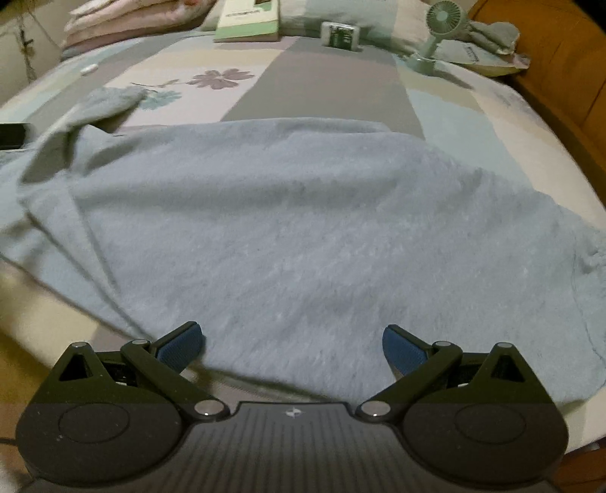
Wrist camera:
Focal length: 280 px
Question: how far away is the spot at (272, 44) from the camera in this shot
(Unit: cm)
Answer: 52.3

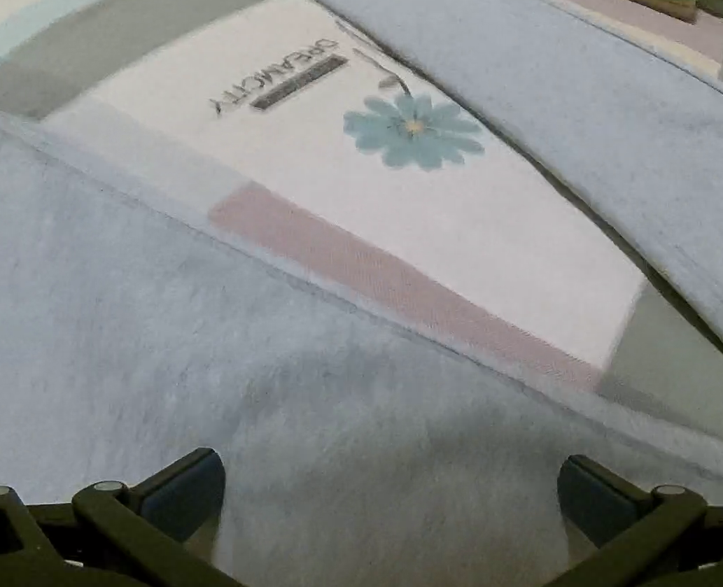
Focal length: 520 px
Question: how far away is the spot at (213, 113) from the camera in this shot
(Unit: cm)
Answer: 32.4

